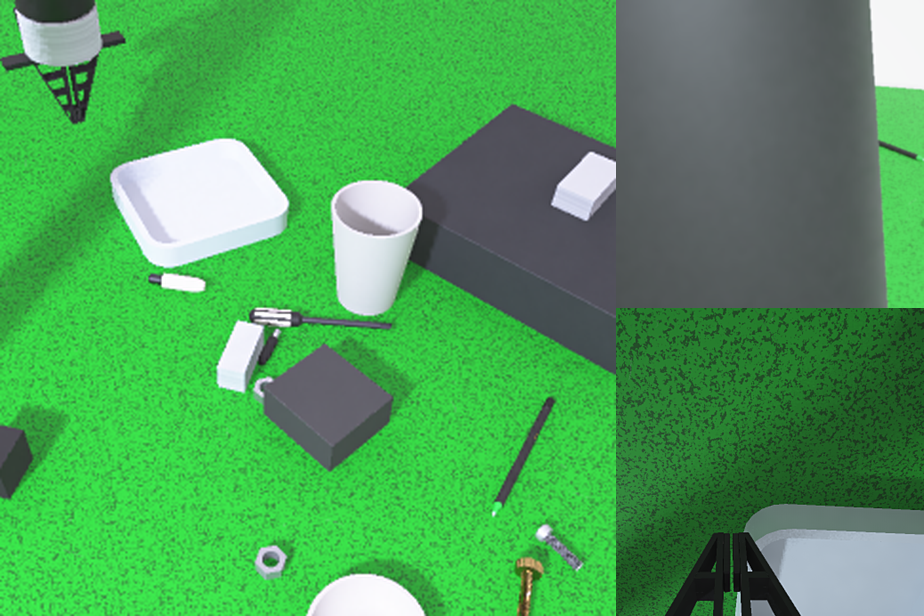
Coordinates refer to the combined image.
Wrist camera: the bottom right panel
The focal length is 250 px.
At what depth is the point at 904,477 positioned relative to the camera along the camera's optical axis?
171 mm

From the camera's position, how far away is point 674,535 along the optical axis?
0.17 m

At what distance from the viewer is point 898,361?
0.454 ft

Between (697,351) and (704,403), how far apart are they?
0.03 metres

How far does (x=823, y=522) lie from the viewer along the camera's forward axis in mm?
156

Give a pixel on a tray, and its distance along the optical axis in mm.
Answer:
[866, 567], 199 mm

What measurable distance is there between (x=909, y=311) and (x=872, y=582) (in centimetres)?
18.1

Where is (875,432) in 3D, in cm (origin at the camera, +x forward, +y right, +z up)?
(15.4, 5.8, 1.7)

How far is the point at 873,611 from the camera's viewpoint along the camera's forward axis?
22.4 cm

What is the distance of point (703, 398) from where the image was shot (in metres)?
0.13

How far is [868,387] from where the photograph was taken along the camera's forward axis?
0.465ft

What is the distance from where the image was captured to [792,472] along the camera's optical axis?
158 mm

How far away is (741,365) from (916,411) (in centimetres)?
9.9

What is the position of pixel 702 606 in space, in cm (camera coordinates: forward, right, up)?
(20.3, -5.8, -12.2)

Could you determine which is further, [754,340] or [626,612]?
[626,612]

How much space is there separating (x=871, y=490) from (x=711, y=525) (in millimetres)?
107
